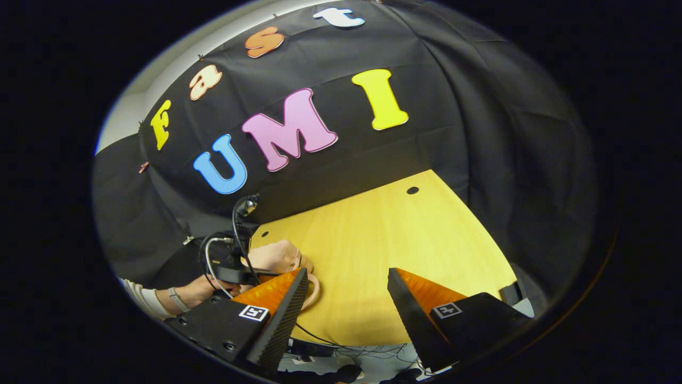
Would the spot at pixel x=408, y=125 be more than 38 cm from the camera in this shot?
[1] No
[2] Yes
[2] Yes
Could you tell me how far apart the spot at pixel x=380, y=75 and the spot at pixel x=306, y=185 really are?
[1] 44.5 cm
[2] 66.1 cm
[2] 66.1 cm
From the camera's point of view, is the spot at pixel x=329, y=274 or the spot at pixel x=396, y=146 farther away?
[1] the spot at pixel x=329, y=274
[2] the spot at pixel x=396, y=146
[2] the spot at pixel x=396, y=146
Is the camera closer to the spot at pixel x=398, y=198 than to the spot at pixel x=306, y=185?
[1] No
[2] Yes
[2] Yes
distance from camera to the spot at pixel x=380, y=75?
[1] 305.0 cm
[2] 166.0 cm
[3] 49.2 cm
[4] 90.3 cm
[3] 49.2 cm
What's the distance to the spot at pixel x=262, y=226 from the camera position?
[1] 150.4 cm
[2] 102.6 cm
[2] 102.6 cm
